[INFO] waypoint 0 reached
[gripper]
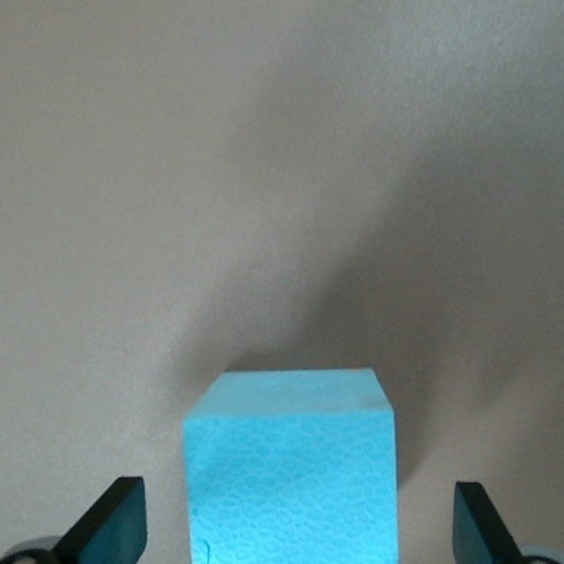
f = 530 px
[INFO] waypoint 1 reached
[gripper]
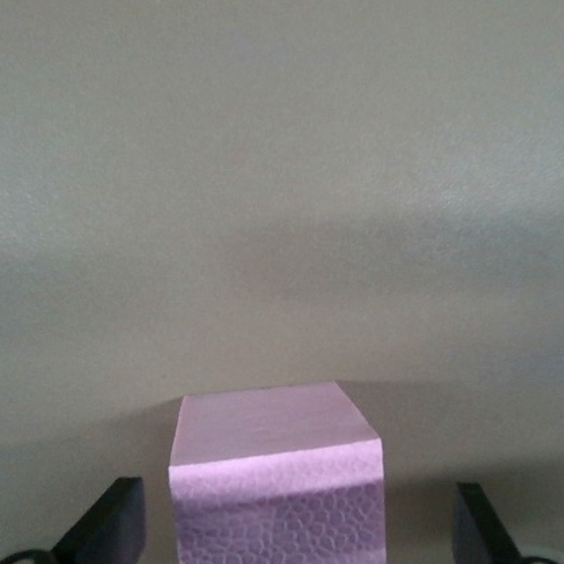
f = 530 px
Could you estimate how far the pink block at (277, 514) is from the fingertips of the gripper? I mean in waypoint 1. I estimate 0.029m.
